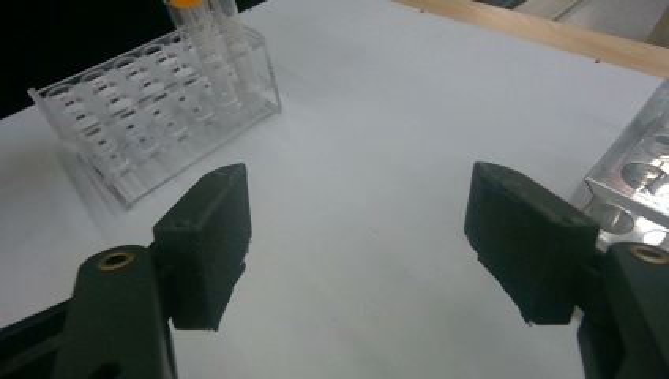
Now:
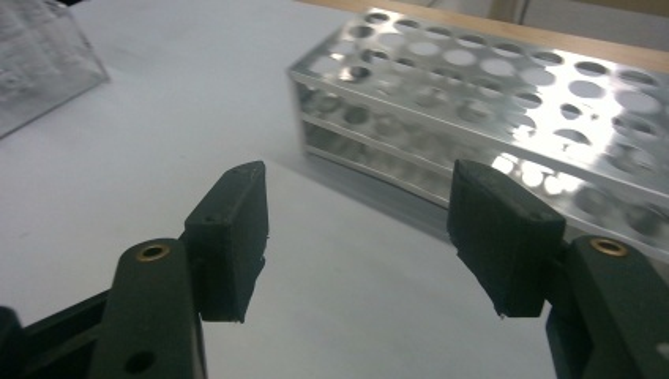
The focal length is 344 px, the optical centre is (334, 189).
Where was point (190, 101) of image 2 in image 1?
[374, 153]
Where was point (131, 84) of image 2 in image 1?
[304, 119]
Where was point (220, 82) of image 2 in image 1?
[406, 131]
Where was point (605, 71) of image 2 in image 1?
out of view
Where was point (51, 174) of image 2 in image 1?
hidden
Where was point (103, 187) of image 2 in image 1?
[288, 258]
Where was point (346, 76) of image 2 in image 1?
out of view
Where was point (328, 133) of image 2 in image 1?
hidden
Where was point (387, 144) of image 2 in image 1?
out of view
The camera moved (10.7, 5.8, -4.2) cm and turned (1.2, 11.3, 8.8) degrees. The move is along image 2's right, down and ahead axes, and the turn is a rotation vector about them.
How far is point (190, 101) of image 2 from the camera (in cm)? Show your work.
Match in image 1: (374, 153)
Lens distortion: small
Without the rotation = (374, 153) rotated by (-1.2, -11.3, -8.8) degrees = (301, 160)
Shift in x = 301 - 190 = 111 px
Pixels from centre = 301 - 334 = -33 px
Depth = (focal length * move right - pixels from centre * move ahead) / shift = (344 * 10.7 - (-33) * (-4.2)) / 111 = (3680.8 - 138.6) / 111 = 3542.2 / 111 = 31.9 cm
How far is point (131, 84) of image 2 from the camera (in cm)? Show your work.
Match in image 1: (304, 119)
Lens distortion: small
Without the rotation = (304, 119) rotated by (-1.2, -11.3, -8.8) degrees = (224, 135)
Shift in x = 224 - 131 = 93 px
Pixels from centre = 224 - 334 = -110 px
Depth = (focal length * move right - pixels from centre * move ahead) / shift = (344 * 10.7 - (-110) * (-4.2)) / 93 = (3680.8 - 462) / 93 = 3218.8 / 93 = 34.6 cm
